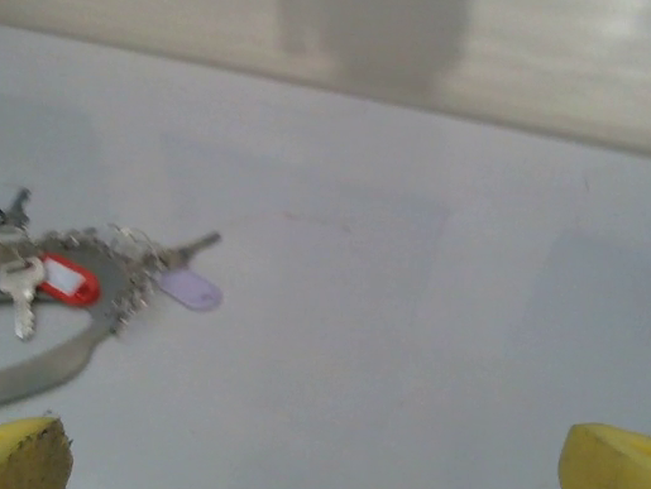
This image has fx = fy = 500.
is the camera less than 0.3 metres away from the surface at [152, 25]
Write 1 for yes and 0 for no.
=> 0
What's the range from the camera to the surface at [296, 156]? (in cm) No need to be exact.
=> Roughly 43 centimetres from the viewpoint.
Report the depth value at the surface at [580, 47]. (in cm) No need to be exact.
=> Depth: 47 centimetres.
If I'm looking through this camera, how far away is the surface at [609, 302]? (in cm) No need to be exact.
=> 31 centimetres or so.
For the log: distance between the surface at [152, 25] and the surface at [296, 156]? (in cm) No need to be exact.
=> 32 centimetres or so.
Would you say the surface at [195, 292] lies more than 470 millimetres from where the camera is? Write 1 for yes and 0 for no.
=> 0
